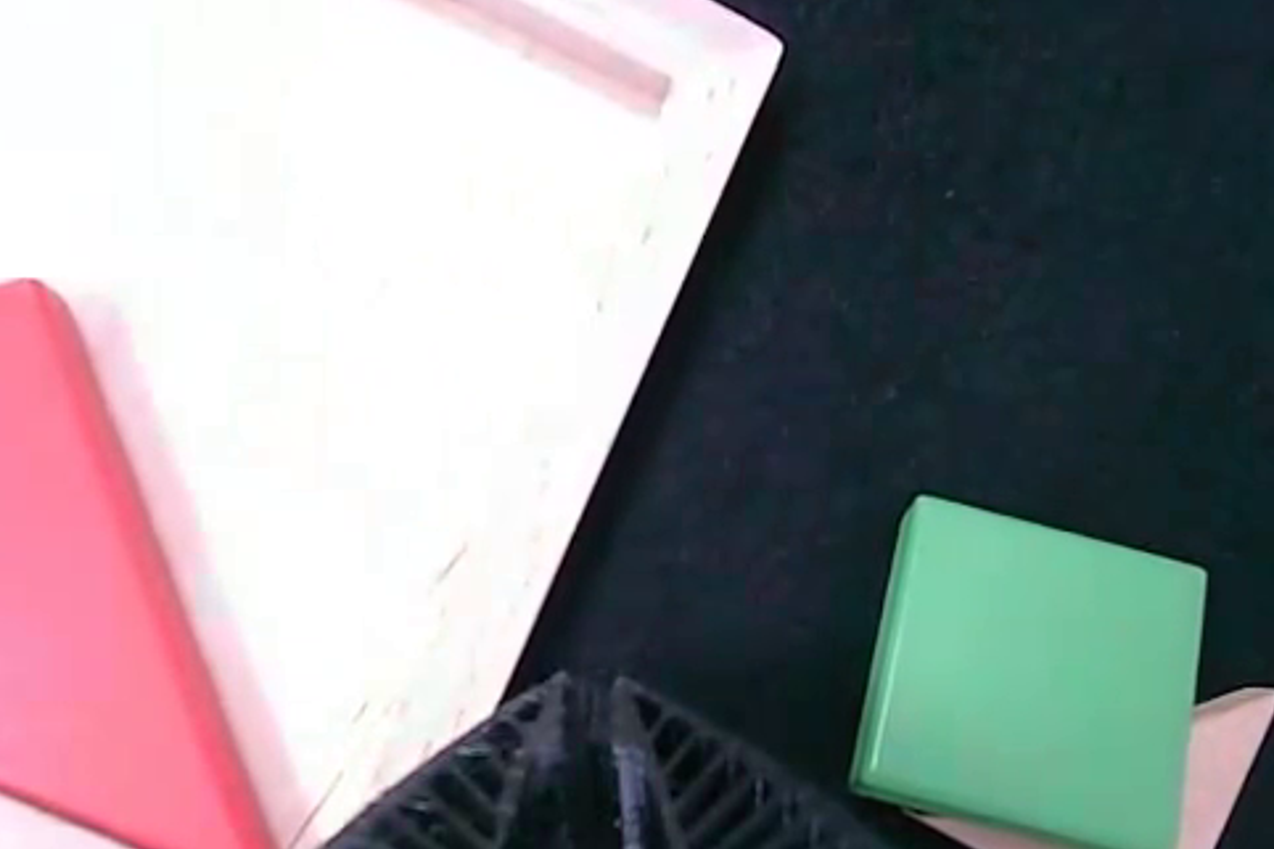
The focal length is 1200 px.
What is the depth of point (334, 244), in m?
0.138
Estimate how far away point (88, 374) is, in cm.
13.3
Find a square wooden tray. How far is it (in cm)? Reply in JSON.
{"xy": [429, 284], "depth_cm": 13.9}
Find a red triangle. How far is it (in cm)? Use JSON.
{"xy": [6, 575], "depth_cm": 12.7}
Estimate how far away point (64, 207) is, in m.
0.133
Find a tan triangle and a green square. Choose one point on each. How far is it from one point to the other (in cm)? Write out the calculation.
Tan triangle: at (1214, 797), depth ≈ 14.2 cm
Green square: at (1032, 681), depth ≈ 13.3 cm
Difference in the image plane ≈ 2.8 cm
Depth difference = 14.2 - 13.3 = 0.9 cm
Total distance = √(difference in the image plane² + depth difference²) = √(2.8² + 0.9²) = 2.9 cm
